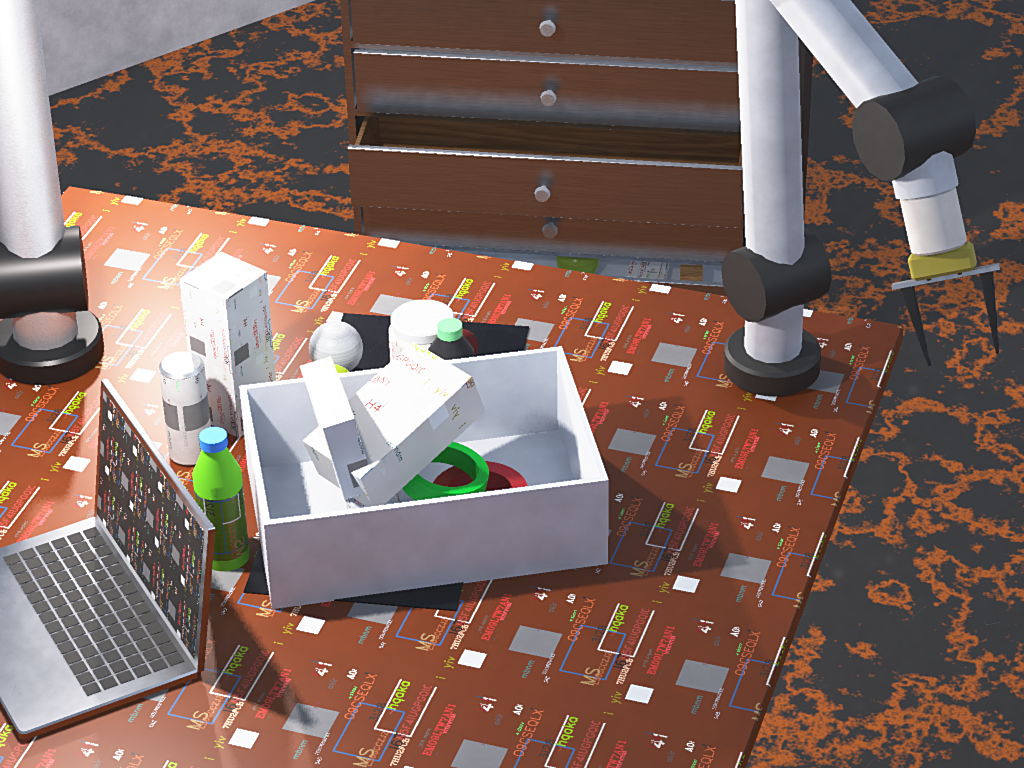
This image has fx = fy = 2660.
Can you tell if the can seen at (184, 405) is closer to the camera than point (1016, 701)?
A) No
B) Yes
B)
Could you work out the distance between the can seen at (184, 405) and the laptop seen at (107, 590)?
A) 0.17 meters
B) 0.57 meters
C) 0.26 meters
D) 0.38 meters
C)
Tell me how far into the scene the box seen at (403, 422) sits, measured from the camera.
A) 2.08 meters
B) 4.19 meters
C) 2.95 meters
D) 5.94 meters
C)
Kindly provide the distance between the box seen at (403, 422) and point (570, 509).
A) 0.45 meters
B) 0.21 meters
B)
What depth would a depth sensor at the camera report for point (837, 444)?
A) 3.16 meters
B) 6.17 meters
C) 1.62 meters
A)
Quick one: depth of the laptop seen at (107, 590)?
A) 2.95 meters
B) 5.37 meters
A)
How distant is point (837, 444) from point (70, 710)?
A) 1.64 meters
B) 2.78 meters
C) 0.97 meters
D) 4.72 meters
C)
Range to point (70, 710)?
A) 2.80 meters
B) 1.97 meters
A)
